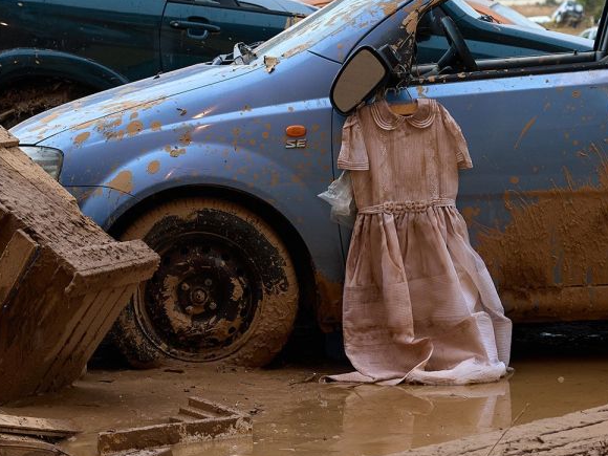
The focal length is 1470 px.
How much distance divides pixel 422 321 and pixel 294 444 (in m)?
1.26

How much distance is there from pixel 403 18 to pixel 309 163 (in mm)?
766

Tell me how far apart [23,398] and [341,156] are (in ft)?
5.51

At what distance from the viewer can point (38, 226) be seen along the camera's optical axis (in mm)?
5531

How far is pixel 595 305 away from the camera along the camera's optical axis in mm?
6566

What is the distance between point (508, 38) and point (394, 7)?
85.8 inches

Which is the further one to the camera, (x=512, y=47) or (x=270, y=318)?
(x=512, y=47)

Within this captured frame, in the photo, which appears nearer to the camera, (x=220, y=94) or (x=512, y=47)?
(x=220, y=94)

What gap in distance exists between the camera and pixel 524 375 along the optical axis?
6.52 metres

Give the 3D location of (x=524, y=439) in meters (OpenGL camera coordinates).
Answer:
(0.71, -0.68, -4.81)

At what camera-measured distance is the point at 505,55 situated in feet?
27.5

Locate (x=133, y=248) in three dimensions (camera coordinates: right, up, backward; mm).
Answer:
(-675, -83, -5797)

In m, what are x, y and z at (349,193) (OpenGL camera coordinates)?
(0.19, 0.15, -6.30)

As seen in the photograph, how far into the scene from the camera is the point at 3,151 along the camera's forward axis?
607cm

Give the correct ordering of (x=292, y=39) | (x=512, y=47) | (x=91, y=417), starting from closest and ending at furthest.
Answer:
(x=91, y=417) → (x=292, y=39) → (x=512, y=47)

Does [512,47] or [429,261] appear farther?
[512,47]

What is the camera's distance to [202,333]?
253 inches

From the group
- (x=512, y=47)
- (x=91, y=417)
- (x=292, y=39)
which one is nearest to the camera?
(x=91, y=417)

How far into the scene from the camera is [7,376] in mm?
5607

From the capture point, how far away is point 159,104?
6469 millimetres

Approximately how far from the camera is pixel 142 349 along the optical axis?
6360 millimetres

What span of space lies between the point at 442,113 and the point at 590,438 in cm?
191

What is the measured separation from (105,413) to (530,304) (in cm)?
199
